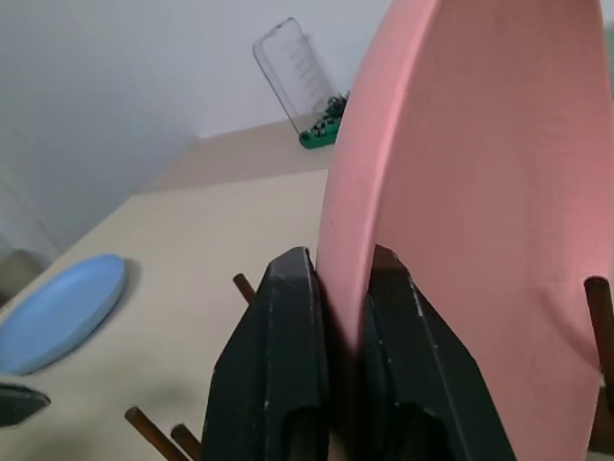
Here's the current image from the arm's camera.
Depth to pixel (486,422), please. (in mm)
62 millimetres, roughly.
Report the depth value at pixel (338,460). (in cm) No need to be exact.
Around 7 centimetres.
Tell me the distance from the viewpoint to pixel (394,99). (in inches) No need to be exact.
Maybe 3 inches.
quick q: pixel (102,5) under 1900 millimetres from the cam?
Yep.
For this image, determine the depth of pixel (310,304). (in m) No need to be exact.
Close to 0.07 metres.
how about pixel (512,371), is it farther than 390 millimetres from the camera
Nope.
